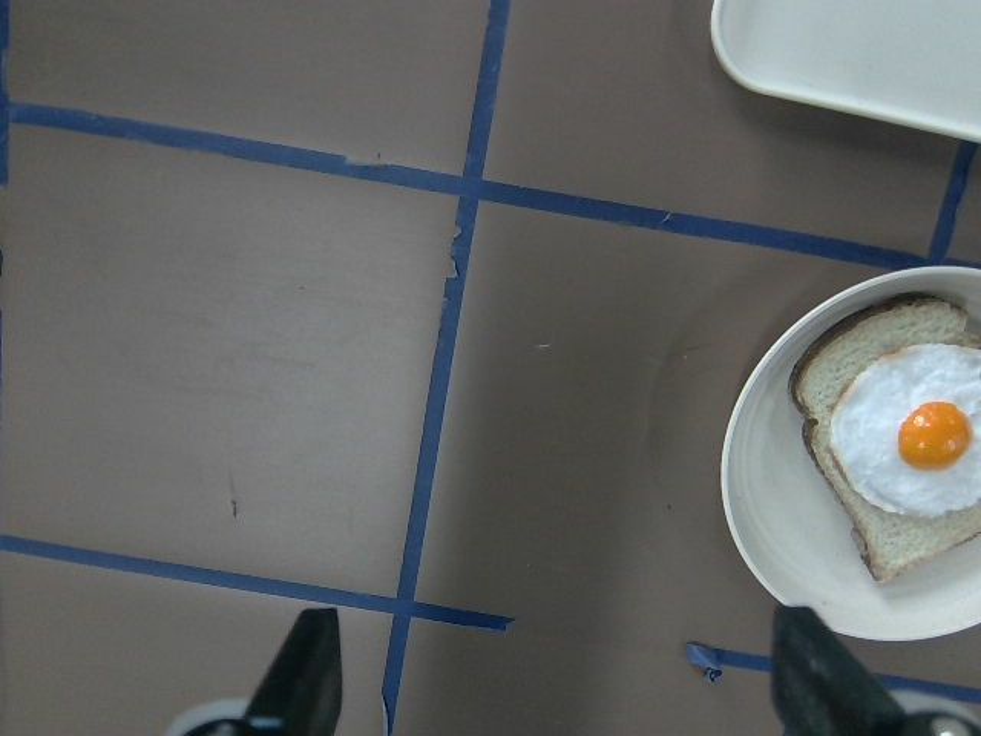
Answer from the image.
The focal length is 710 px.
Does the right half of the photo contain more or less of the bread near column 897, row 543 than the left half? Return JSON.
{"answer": "more"}
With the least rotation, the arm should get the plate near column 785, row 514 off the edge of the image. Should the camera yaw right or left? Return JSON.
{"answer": "left"}
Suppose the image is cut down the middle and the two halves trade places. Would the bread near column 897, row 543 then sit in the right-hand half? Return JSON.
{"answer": "no"}
